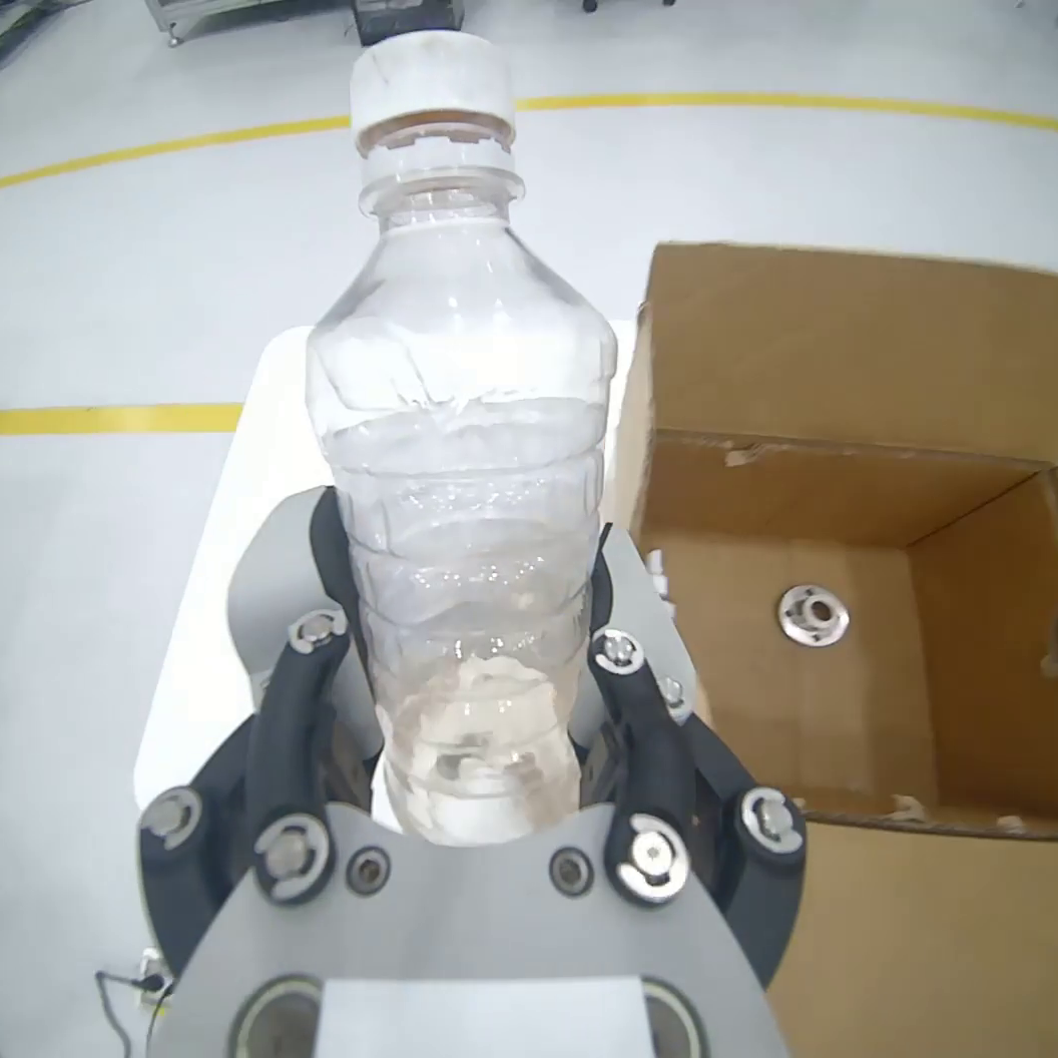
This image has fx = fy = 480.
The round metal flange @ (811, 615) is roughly 6 centimeters across.
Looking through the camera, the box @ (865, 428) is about 31 centimeters away.
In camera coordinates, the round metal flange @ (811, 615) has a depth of 41 centimeters.
